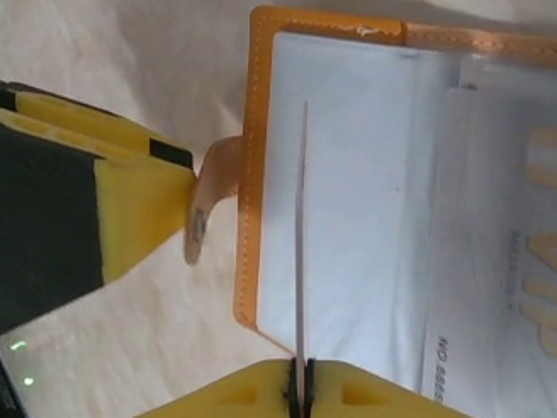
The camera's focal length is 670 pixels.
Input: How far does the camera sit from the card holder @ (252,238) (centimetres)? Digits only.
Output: 21.5
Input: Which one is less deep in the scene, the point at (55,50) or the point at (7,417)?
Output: point at (55,50)
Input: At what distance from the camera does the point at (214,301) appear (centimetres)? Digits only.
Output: 26.1
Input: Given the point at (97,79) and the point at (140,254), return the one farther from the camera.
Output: point at (97,79)
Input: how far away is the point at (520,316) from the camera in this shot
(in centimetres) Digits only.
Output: 13.6
